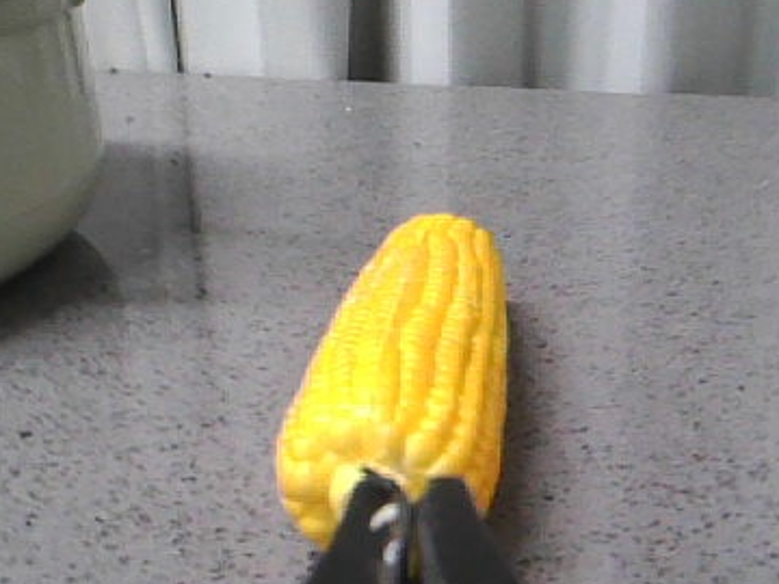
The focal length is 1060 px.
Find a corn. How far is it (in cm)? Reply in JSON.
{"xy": [399, 401], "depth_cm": 23.1}
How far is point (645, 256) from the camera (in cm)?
41.8
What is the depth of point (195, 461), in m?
0.29
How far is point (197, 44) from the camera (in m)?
0.71
